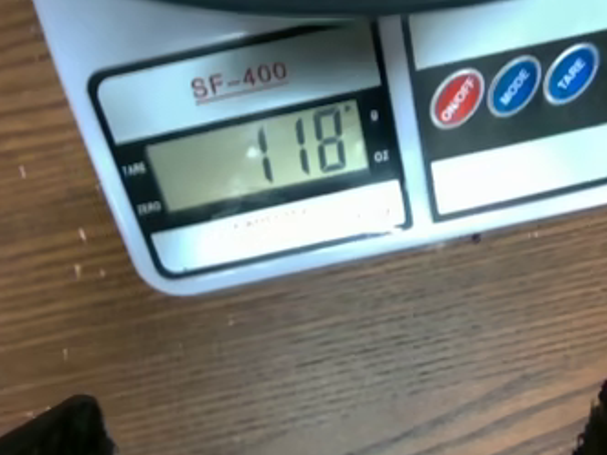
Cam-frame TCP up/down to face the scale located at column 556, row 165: up
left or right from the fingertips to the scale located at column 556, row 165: right
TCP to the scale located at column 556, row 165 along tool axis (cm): 7.6
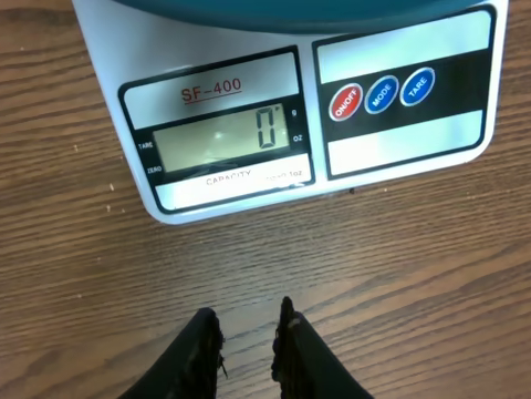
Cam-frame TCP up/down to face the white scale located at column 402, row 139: up
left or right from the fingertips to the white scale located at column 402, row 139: right
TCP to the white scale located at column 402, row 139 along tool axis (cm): 7.4
